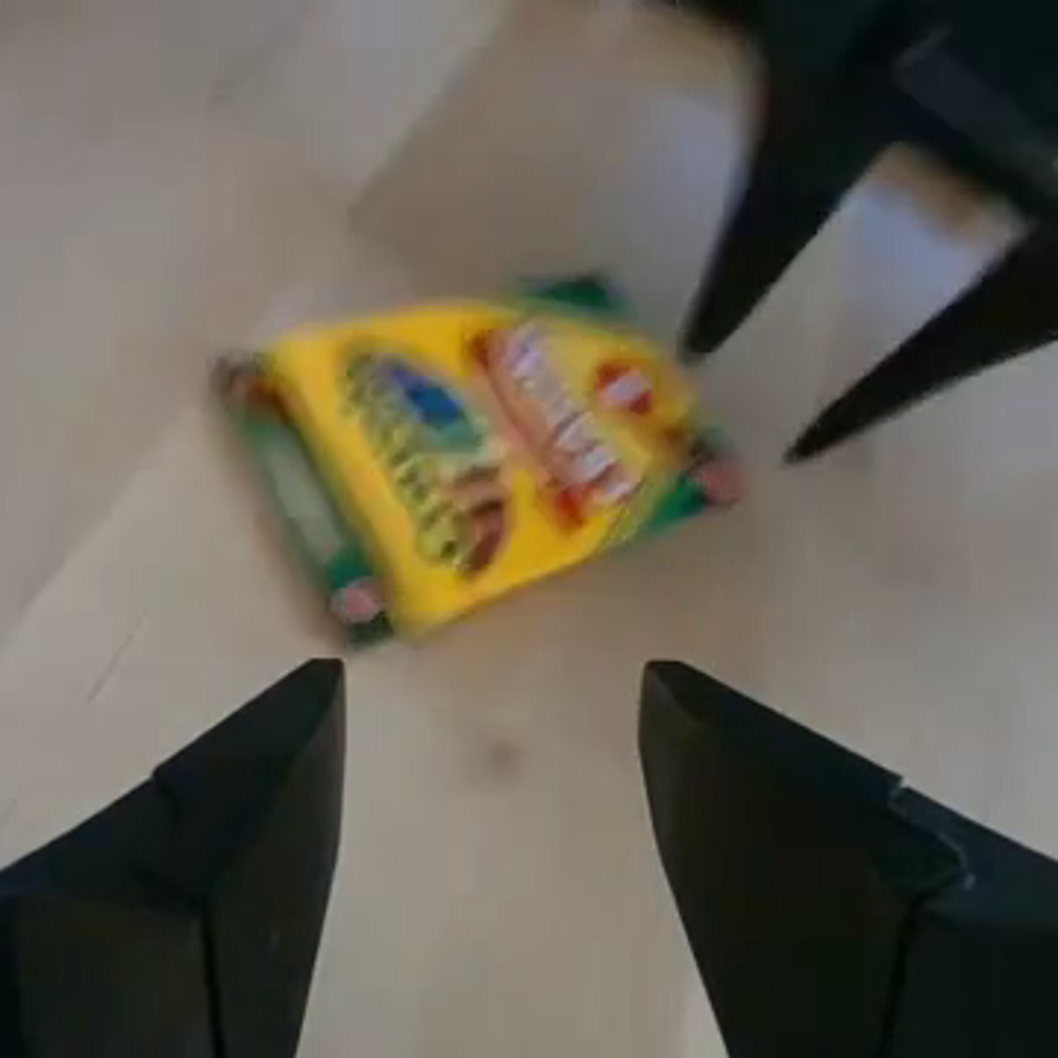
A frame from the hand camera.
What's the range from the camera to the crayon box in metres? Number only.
0.201
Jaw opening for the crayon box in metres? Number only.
0.068
